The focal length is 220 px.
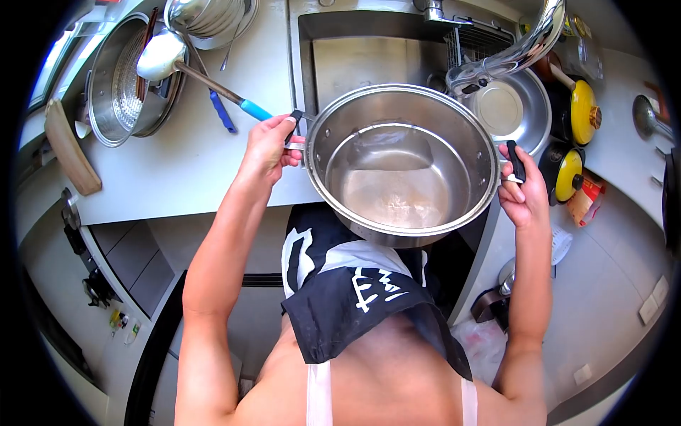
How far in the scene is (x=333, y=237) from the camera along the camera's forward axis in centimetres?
49.1

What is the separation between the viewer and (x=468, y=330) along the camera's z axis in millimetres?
871

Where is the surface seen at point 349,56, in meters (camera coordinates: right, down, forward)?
(0.006, -0.472, 0.586)

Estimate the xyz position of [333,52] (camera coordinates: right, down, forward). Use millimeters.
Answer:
(-47, -477, 567)

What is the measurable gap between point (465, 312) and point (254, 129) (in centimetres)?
117.8

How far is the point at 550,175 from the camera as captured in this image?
1.556 feet

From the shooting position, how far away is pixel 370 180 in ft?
1.546

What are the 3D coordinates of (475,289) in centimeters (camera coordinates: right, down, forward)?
(59.9, 39.8, 84.2)

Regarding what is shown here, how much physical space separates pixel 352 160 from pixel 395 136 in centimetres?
11.1

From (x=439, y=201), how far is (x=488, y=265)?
63.8cm

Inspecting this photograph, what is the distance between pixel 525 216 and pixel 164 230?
195.1 centimetres

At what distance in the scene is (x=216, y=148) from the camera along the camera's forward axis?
18.09 inches

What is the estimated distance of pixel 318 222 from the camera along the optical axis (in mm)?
549

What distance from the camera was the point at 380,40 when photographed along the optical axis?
2.407 feet

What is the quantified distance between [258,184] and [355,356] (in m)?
0.256

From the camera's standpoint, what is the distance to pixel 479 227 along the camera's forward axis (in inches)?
34.13

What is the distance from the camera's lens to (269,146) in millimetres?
275

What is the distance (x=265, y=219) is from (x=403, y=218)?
4.416ft
